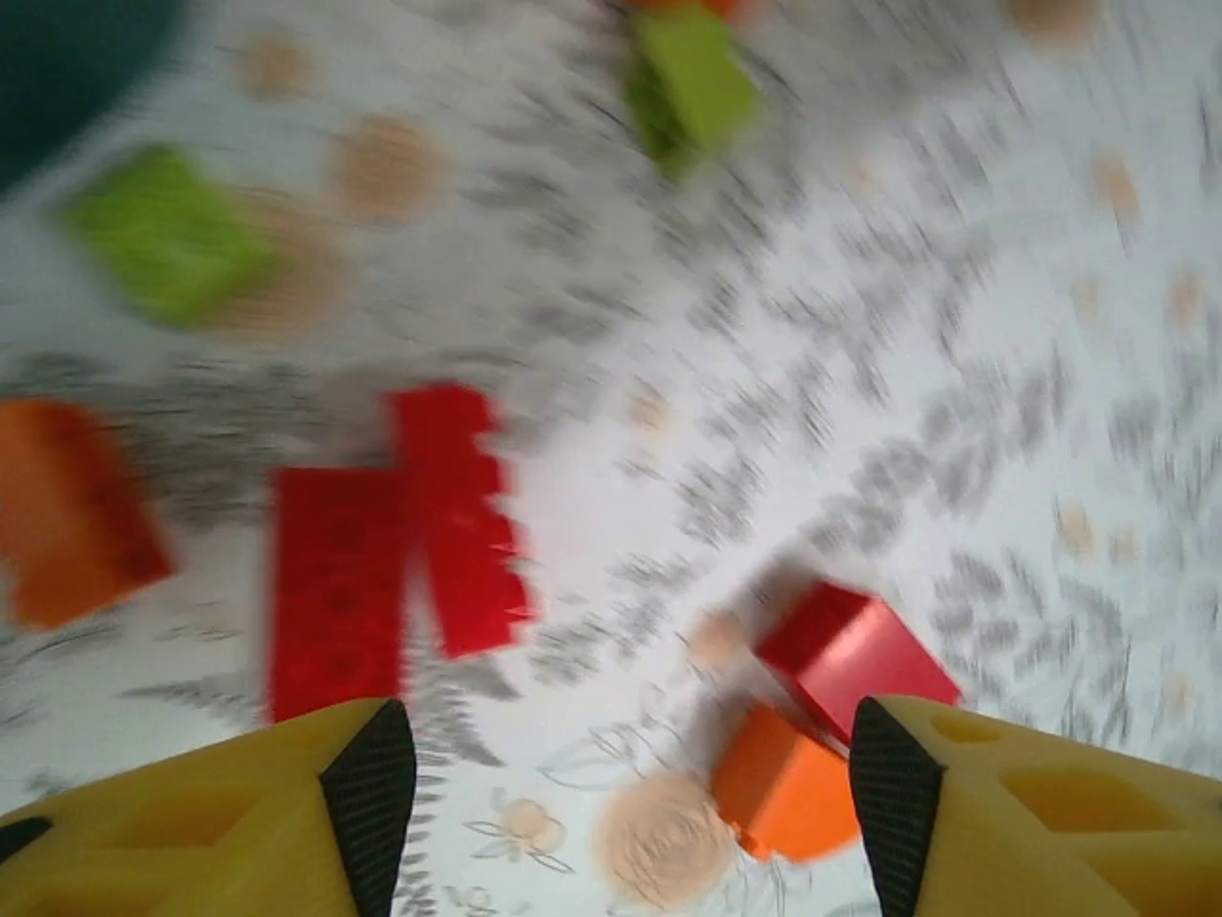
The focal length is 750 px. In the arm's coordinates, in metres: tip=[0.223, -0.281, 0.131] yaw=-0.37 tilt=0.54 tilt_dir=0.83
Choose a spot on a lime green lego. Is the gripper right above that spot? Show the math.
Lime green lego: at (176, 243)
Where the gripper would land: (540, 605)
Gap right in the picture ≈ -0.087 m
Gap up in the picture ≈ 0.091 m
Picture right, in the arm's axes = (cos(yaw), sin(yaw)) = (cos(-0.37), sin(-0.37)) = (0.932, -0.362)
Picture up, in the arm's axes = (-sin(yaw), cos(yaw)) = (0.362, 0.932)
Move = gap right · picture right + gap up · picture up = -0.087 · (0.932, -0.362) + 0.091 · (0.362, 0.932) = (-0.048, 0.116) m
Target = tip + move = (0.223, -0.281) + (-0.048, 0.116) = (0.175, -0.165) m
Length of the move = √((-0.048)² + 0.116²) = 0.126 m
Lined up (within 0.02 m)? 0.126 ≥ 0.02, so no
